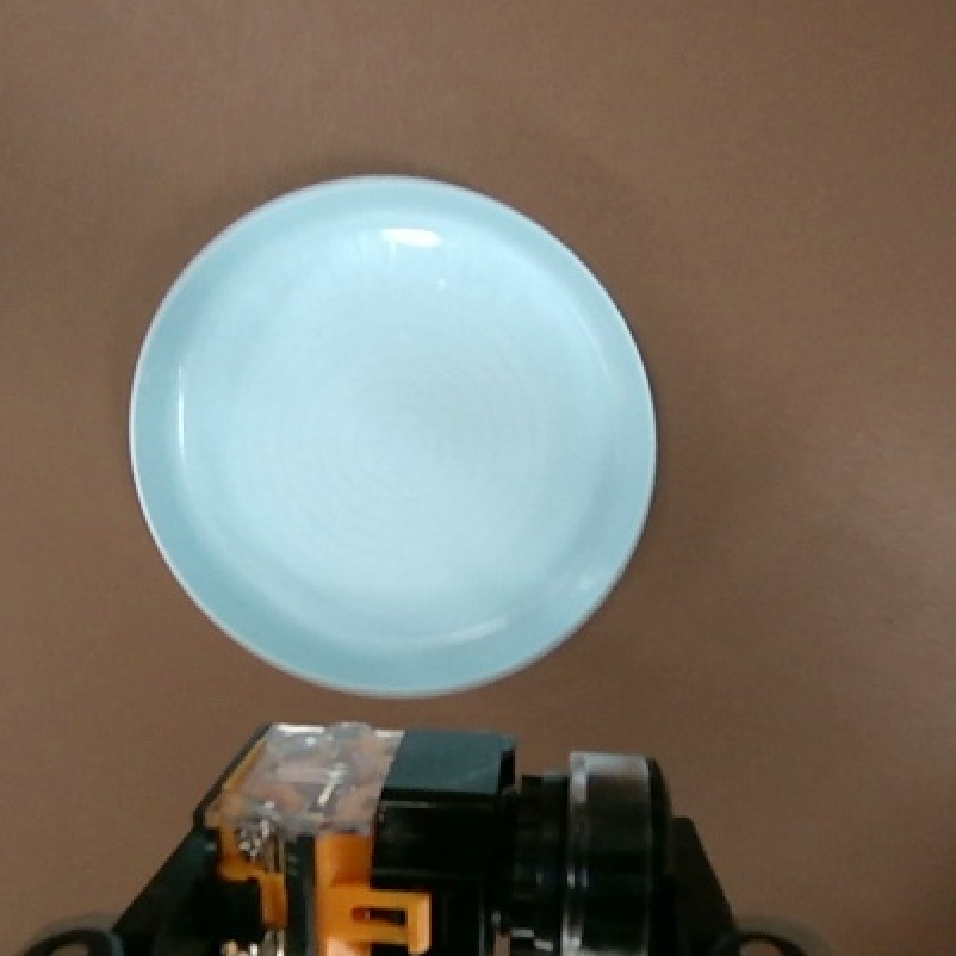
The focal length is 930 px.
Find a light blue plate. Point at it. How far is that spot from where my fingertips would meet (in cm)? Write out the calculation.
Where the fingertips would meet: at (443, 886), depth ~ 16.4 cm
Light blue plate: at (394, 444), depth ~ 33.9 cm
Ahead = object depth - fingertip depth = 33.9 - 16.4 = 17.5 cm
Right of the fingertips ~ -2.9 cm
Down from the fingertips ~ -9.6 cm
Distance = sqrt(ahead**2 + right**2 + down**2) = sqrt(17.5**2 + (-2.9)**2 + (-9.6)**2) = 20.2 cm
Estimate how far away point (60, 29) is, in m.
0.303
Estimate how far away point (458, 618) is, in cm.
35.6
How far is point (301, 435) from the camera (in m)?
0.337
